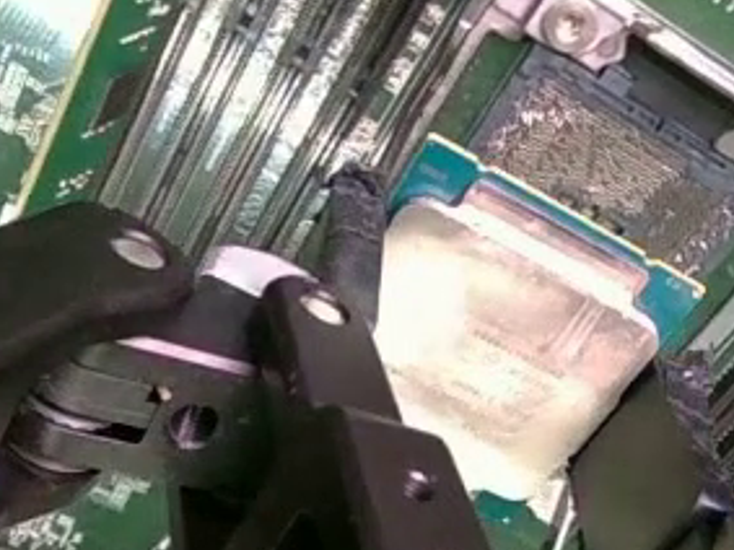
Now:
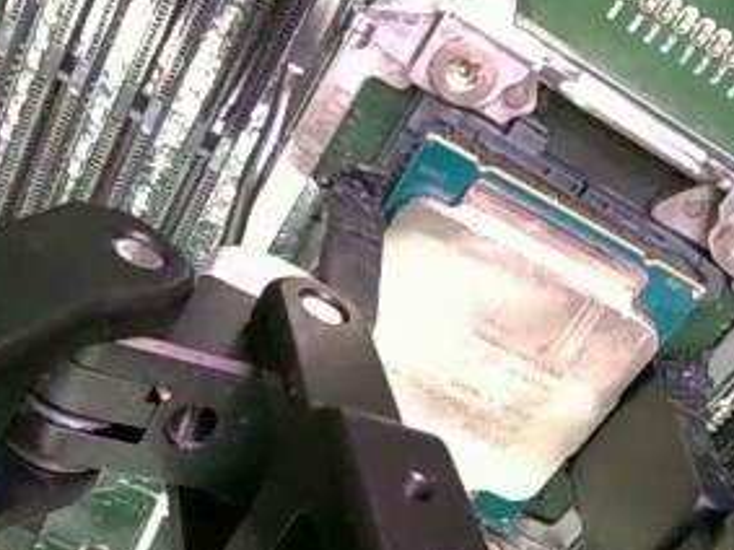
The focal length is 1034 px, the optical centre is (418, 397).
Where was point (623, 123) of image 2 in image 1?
[696, 67]
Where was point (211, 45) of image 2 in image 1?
[362, 4]
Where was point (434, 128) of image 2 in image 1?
[540, 72]
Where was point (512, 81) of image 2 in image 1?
[607, 34]
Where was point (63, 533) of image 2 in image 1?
hidden
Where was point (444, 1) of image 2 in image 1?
out of view
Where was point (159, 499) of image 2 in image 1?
hidden
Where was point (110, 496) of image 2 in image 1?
hidden
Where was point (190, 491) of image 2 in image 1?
on the gripper
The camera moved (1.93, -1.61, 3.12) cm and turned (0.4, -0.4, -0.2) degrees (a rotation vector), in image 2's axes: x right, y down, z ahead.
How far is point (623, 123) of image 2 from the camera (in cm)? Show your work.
In image 1: (696, 67)
Lens distortion: small
Corrected for the turn = (696, 67) rotated by (-0.4, 0.4, 0.2) degrees = (704, 75)
Shift in x = 704 - 623 = 81 px
Pixels from centre = 704 - 418 = 286 px
Depth = (focal length * move right - pixels from centre * move ahead) / shift = (1034 * 1.93 - 286 * 3.12) / 81 = (1995.62 - 892.32) / 81 = 1103.3 / 81 = 13.6 cm
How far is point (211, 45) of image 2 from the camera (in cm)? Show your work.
In image 1: (362, 4)
Lens distortion: small
Corrected for the turn = (362, 4) rotated by (-0.4, 0.4, 0.2) degrees = (371, 12)
Shift in x = 371 - 211 = 160 px
Pixels from centre = 371 - 418 = -47 px
Depth = (focal length * move right - pixels from centre * move ahead) / shift = (1034 * 1.93 - (-47) * 3.12) / 160 = (1995.62 - (-146.64)) / 160 = 2142.26 / 160 = 13.4 cm
